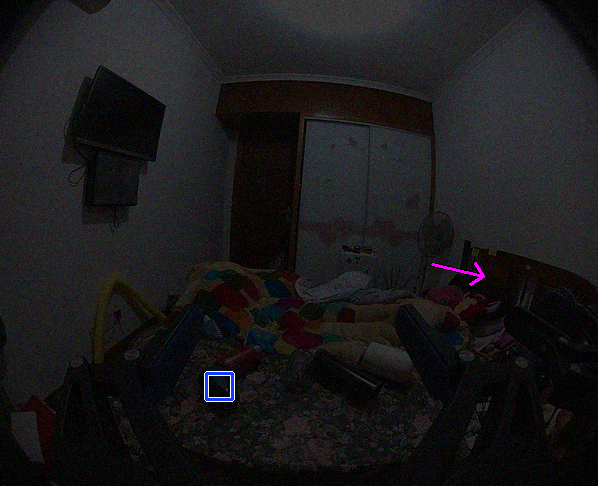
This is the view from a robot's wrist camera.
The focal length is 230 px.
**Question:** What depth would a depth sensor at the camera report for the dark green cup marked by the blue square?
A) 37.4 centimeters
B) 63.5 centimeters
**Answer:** A) 37.4 centimeters

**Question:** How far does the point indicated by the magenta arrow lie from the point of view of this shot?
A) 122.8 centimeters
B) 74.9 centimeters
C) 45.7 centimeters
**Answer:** A) 122.8 centimeters

